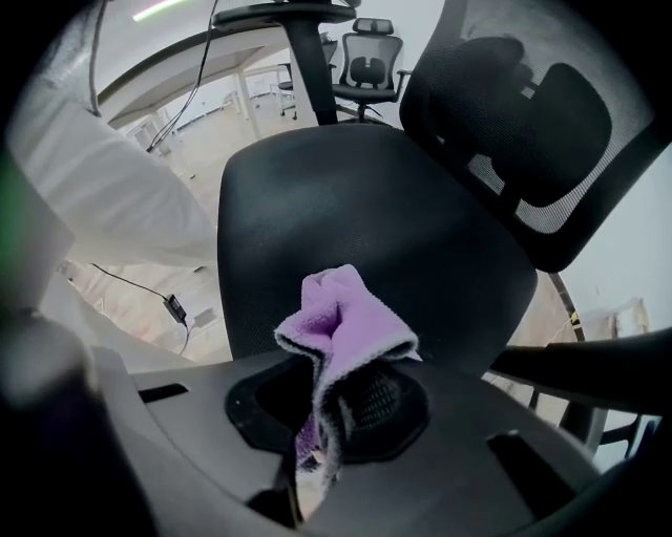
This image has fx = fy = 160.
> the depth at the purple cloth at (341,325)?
That's 95mm.
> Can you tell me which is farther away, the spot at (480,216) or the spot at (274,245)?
That would be the spot at (480,216).
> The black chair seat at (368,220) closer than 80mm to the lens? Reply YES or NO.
NO
